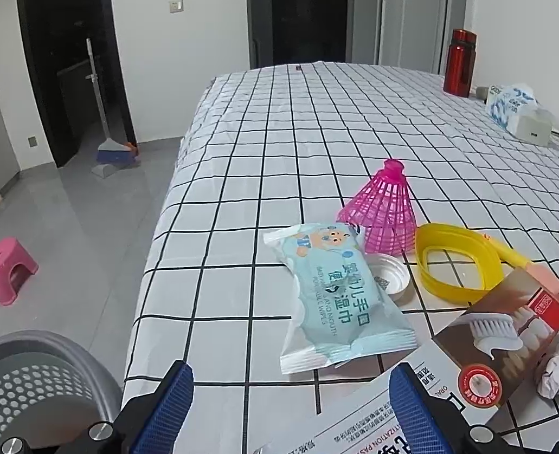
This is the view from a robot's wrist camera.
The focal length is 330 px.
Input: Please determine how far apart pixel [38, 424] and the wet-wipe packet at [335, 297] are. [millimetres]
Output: 355
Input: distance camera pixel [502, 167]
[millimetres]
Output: 395
